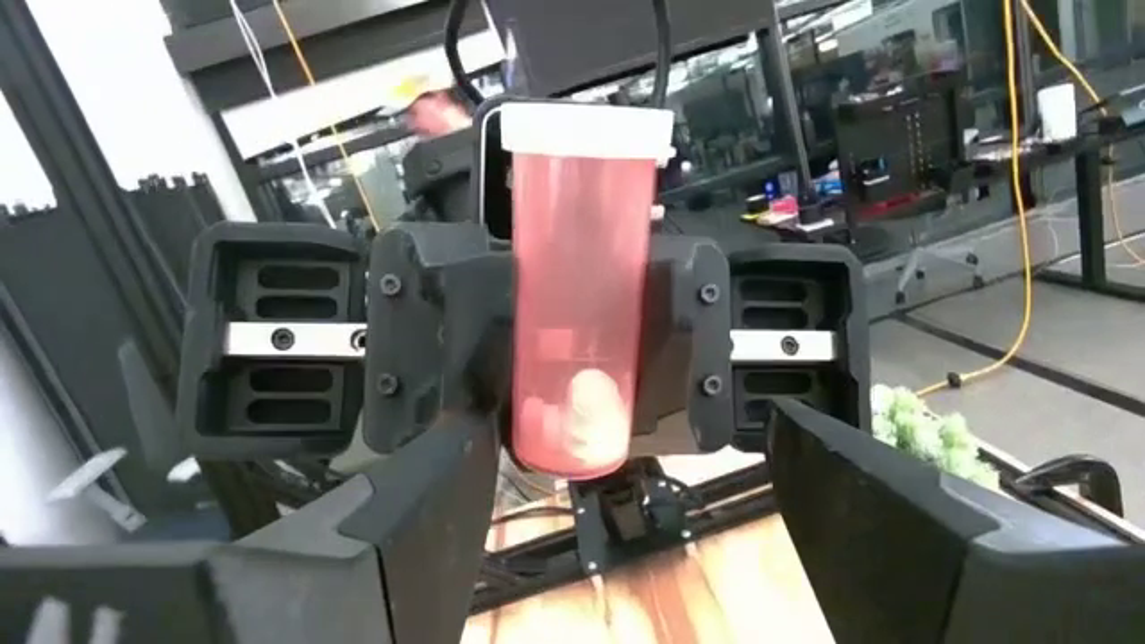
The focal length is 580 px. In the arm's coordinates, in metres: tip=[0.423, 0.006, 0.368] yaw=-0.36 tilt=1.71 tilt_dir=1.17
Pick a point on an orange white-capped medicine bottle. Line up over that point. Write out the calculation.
Orange white-capped medicine bottle: at (573, 288)
Spot straight below the gripper: (640, 419)
Error right in the image ≈ -0.005 m
Error up in the image ≈ -0.005 m (measured parallel to the ground, though from here the point appears above the landing spot)
Image right, in the arm's axes = (cos(yaw), sin(yaw)) = (cos(-0.36), sin(-0.36)) = (0.936, -0.352)
Image up, in the arm's axes = (-sin(yaw), cos(yaw)) = (0.352, 0.936)
Move = error right × image right + error up × image up = -0.005 × (0.936, -0.352) + (-0.005) × (0.352, 0.936) = (-0.006, -0.003) m
New position = tip + move = (0.423, 0.006) + (-0.006, -0.003) = (0.417, 0.003) m
Length of the move = √((-0.006)² + (-0.003)²) = 0.007 m
Lined up before moving (within 0.02 m)? 0.007 < 0.02, so yes
